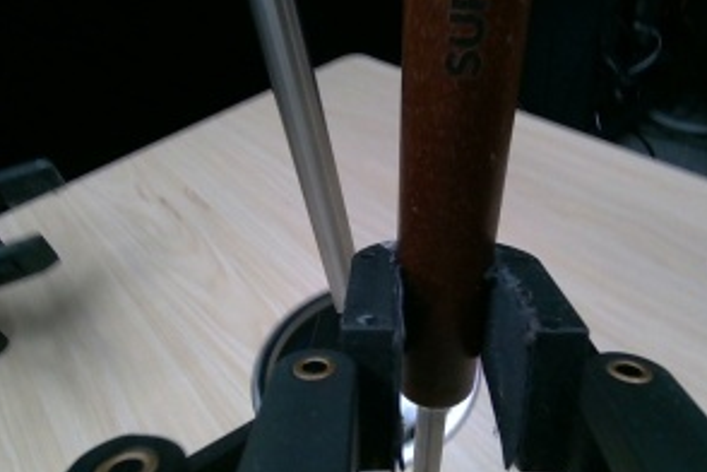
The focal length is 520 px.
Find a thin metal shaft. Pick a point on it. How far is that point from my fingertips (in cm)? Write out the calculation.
Where the fingertips would meet: pixel (430, 276), depth ≈ 11.2 cm
Thin metal shaft: pixel (289, 90), depth ≈ 21.1 cm
Forward = object depth − fingertip depth = 21.1 − 11.2 = 9.9 cm
Right of the fingertips ≈ -4.9 cm
Down from the fingertips ≈ -6.9 cm
Distance = √(forward² + right² + down²) = √(9.9² + (-4.9)² + (-6.9)²) = 13.0 cm
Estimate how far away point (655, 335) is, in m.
0.33
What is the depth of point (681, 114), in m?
1.74
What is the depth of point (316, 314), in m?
0.37
